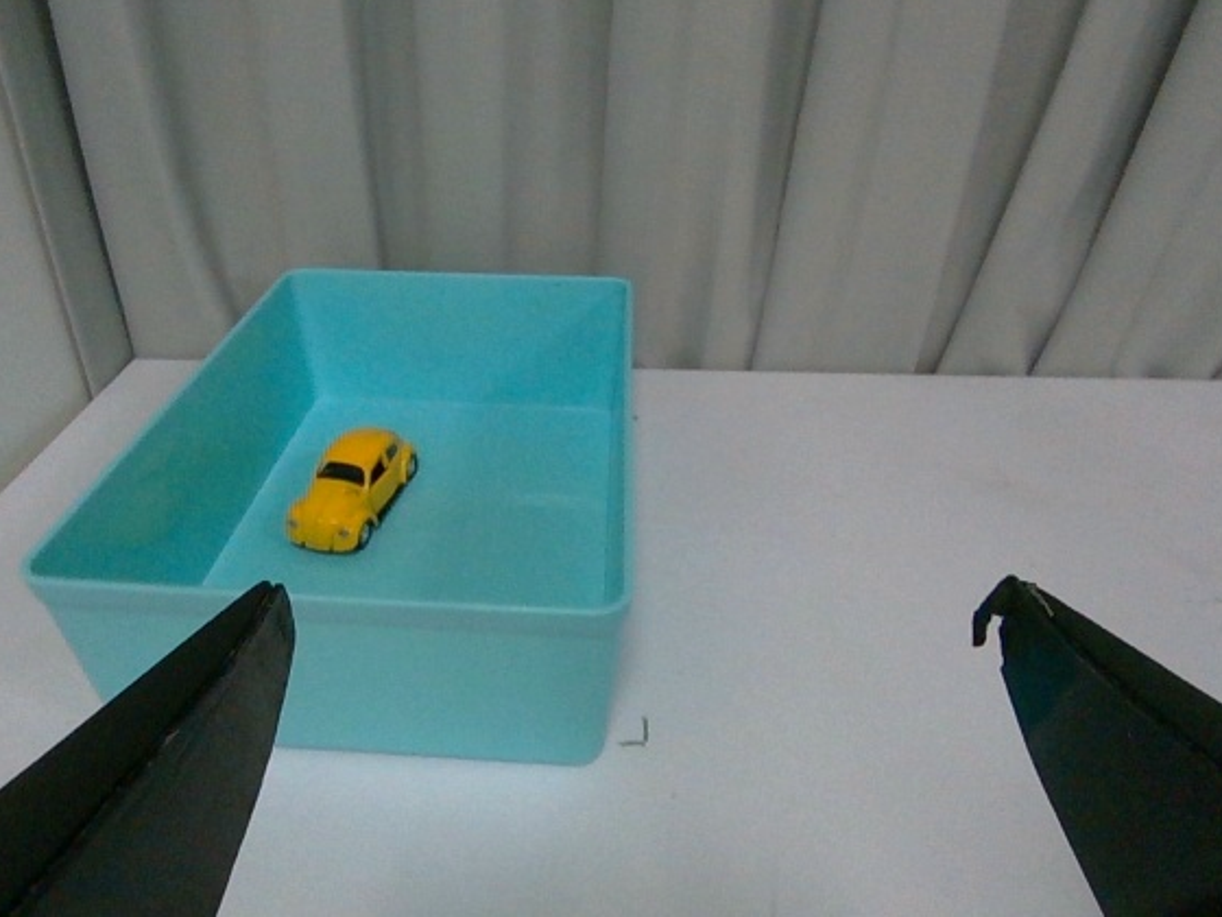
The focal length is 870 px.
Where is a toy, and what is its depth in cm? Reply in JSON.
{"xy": [365, 470], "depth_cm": 49.5}
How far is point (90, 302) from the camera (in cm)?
63.0
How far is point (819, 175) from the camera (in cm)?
58.7
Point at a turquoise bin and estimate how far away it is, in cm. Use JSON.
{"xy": [511, 442], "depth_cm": 60.2}
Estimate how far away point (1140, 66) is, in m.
0.556
